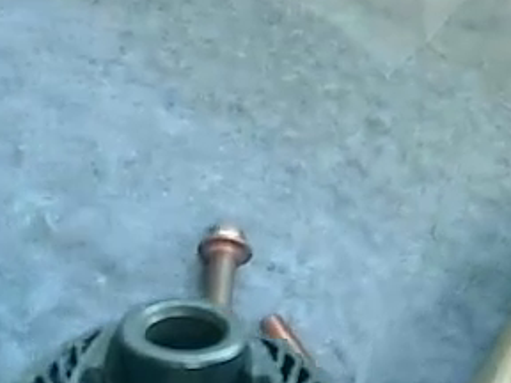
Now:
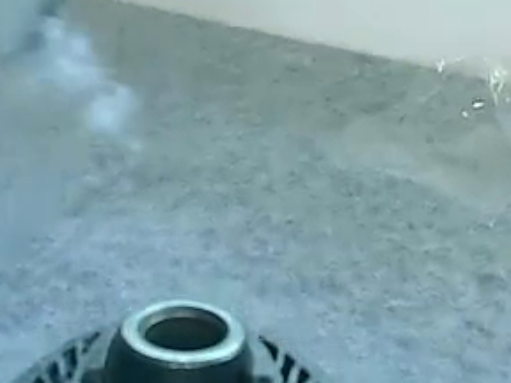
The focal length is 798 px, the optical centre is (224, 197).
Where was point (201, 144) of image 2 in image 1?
out of view
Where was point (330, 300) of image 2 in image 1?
[235, 123]
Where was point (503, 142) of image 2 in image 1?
out of view
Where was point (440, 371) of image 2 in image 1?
[316, 199]
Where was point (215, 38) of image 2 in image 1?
out of view
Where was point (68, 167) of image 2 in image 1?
out of view
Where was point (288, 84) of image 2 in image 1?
out of view
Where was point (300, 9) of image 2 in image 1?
out of view
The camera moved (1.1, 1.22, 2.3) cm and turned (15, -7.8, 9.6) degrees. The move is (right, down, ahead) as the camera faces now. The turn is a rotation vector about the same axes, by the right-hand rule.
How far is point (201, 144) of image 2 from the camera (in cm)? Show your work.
In image 1: out of view, so can't triangulate
Depth ~ 45.0 cm
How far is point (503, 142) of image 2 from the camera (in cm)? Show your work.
In image 1: out of view, so can't triangulate
Depth ~ 42.9 cm
